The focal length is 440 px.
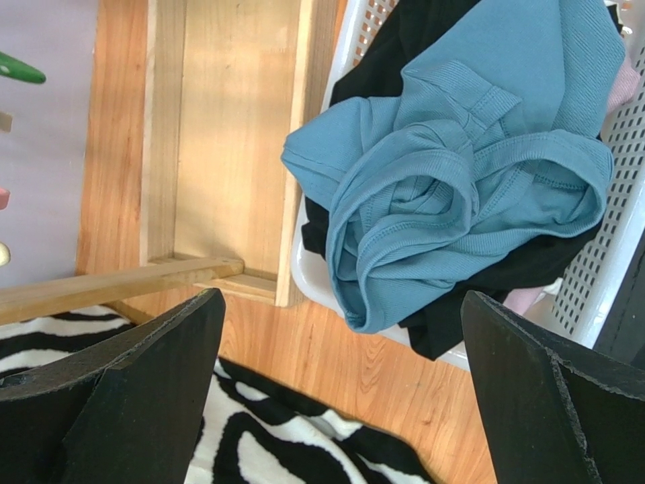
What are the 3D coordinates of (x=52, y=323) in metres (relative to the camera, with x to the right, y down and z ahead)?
(-0.368, 0.110, 0.608)

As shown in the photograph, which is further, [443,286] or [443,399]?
[443,399]

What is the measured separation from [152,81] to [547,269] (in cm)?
50.8

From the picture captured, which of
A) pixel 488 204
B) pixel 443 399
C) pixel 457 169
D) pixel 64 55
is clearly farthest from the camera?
pixel 64 55

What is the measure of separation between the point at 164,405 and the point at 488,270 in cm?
28.4

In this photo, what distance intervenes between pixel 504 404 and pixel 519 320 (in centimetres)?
2.1

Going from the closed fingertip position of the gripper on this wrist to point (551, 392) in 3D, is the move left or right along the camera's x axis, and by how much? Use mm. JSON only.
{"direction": "right", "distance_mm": 38}

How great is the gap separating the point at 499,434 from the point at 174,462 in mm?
82

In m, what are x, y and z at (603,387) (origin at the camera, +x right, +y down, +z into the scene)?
(0.046, 0.024, 0.068)

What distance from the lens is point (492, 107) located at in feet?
0.970

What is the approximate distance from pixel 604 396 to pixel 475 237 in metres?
0.269

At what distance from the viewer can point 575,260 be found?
366 mm

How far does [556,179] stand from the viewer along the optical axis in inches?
12.29

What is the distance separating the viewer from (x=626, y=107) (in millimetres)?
346

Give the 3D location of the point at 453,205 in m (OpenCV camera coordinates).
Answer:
(0.099, -0.028, 0.324)

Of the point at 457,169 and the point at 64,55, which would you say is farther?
the point at 64,55

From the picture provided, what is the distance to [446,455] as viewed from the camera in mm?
476

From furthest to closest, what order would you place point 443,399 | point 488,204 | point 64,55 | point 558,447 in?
point 64,55 > point 443,399 > point 488,204 > point 558,447

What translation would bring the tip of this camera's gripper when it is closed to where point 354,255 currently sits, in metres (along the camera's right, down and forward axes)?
(0.020, -0.009, 0.219)

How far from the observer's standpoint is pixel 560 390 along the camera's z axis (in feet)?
0.257

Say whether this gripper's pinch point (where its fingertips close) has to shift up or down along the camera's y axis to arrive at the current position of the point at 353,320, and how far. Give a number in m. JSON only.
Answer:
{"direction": "down", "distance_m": 0.041}

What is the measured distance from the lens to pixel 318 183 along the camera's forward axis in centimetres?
38.4

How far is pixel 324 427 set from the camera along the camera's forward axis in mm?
536

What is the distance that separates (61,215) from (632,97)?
0.762 metres

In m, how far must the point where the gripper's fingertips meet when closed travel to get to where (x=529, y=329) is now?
0.063

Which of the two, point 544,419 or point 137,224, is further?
point 137,224

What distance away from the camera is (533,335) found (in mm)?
98
